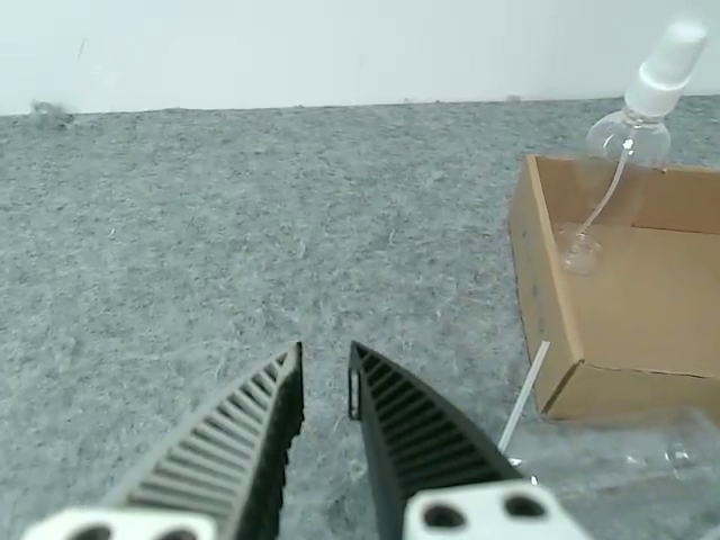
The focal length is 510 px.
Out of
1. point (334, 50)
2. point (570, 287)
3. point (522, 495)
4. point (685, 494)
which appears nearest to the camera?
point (522, 495)

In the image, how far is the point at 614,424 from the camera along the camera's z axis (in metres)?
0.278

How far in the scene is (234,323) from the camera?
0.329 meters

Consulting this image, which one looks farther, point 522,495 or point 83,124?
point 83,124

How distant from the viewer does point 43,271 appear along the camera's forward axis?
358 millimetres

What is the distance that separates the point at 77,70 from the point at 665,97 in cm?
51.2

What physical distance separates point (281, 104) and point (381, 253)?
25.4 cm

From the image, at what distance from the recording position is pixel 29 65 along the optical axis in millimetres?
495

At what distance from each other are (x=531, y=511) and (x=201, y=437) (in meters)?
0.058

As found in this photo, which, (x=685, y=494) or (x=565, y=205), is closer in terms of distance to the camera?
(x=685, y=494)

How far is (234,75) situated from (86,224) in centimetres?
22.6

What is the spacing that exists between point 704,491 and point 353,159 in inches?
13.53

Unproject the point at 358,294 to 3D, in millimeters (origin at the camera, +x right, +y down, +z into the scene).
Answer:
(0, 15, 351)

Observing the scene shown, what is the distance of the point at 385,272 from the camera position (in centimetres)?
36.5

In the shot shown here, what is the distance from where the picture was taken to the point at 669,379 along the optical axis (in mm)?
242

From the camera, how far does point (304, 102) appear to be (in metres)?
0.545

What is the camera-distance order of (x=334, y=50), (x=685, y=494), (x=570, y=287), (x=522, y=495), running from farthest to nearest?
(x=334, y=50), (x=570, y=287), (x=685, y=494), (x=522, y=495)

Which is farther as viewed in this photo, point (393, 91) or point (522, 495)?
point (393, 91)

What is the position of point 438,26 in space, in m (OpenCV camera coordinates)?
(0.079, -0.244, 0.504)

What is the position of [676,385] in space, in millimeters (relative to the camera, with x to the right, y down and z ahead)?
(153, 54, 245)

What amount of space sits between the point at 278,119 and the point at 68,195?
0.650 ft

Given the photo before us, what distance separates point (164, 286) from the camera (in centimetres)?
34.8

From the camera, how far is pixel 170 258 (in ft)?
1.201
